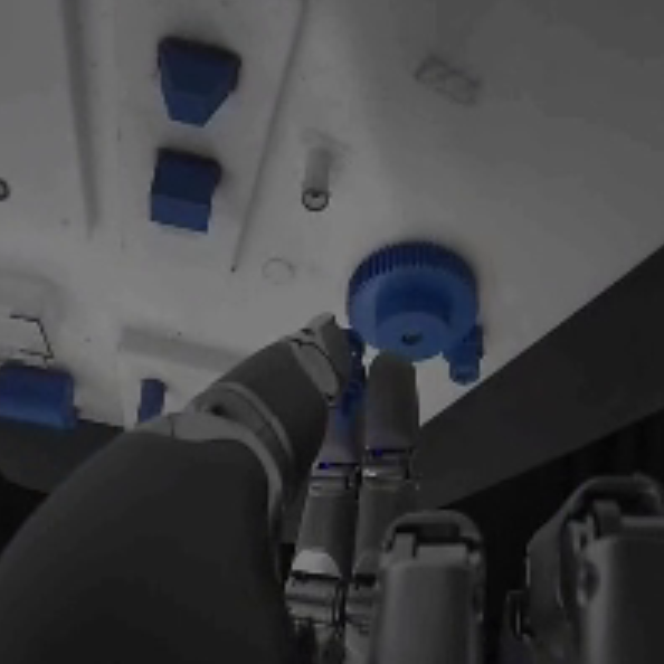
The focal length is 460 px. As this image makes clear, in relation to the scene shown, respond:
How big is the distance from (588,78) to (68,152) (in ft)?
0.582

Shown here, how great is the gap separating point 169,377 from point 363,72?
0.191 metres

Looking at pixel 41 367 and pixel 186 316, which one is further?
pixel 41 367

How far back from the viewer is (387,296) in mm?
210

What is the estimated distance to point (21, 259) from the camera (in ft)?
0.684

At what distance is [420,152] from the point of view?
0.168 m

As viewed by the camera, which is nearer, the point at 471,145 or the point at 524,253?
the point at 471,145

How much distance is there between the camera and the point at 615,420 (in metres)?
0.306

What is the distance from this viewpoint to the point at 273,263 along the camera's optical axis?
0.216 m

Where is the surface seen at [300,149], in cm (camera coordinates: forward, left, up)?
(16.9, 1.0, 5.4)

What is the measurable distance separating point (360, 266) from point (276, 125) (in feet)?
0.228

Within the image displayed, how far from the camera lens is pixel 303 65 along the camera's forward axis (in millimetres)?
145

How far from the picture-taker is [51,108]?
0.139 meters

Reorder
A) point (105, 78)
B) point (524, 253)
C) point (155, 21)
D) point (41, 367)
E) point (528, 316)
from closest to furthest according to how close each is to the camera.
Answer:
1. point (155, 21)
2. point (105, 78)
3. point (524, 253)
4. point (528, 316)
5. point (41, 367)

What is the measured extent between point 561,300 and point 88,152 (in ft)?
0.702

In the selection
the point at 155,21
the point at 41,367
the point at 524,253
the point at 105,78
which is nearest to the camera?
the point at 155,21

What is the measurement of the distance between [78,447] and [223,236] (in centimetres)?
37.1

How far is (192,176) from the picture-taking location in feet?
0.517

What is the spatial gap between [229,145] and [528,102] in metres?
0.100

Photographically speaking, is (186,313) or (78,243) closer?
(78,243)

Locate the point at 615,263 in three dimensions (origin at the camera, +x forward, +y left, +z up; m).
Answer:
(0.195, -0.127, 0.032)

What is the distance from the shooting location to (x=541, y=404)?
306 millimetres

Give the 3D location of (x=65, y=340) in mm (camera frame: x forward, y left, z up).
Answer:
(272, 172, 4)
